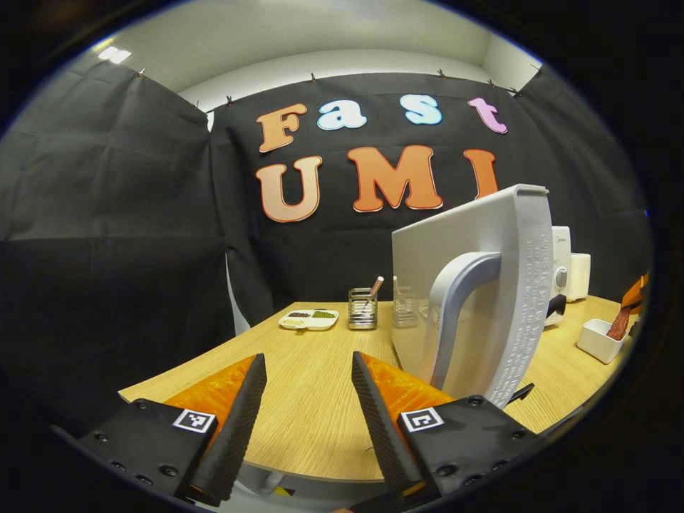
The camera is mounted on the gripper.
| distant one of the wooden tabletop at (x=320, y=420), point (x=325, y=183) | Point (x=325, y=183) |
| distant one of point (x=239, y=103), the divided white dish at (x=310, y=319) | Point (x=239, y=103) |
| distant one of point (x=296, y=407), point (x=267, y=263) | Point (x=267, y=263) |
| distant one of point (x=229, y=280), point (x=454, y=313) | Point (x=229, y=280) |
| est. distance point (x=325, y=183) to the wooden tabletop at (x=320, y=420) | 90.6 cm |
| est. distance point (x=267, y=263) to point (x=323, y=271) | 27.7 cm |
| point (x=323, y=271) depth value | 96.8 cm |
